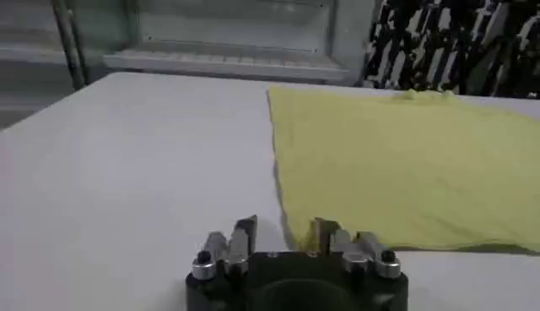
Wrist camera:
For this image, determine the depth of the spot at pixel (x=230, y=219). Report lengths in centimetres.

That's 24.1 cm.

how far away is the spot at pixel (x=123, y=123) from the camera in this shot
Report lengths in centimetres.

Looks like 38.5 cm.

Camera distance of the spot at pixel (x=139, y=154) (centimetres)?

I'd estimate 31.9 cm.

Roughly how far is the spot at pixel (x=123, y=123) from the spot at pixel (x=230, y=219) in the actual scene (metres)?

Looks like 0.244 m.

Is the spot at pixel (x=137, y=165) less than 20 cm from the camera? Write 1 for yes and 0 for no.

0

